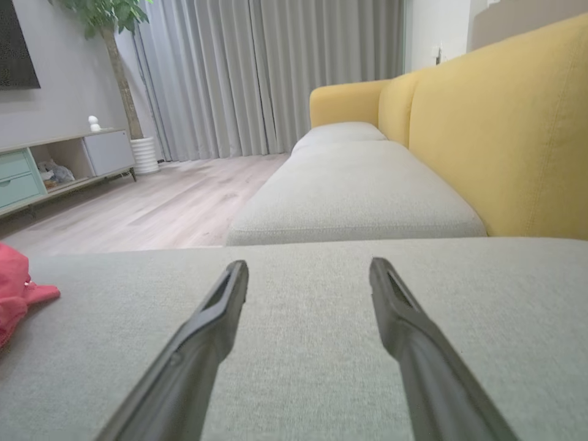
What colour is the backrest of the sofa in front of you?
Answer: Yellow
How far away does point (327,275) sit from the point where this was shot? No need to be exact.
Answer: 0.34 meters
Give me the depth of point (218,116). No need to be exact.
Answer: 3.66 meters
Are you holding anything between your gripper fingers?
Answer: No, nothing
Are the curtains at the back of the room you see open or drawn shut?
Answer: Drawn shut
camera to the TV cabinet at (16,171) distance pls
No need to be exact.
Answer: 1.88 meters
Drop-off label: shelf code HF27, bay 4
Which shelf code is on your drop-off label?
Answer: HF27
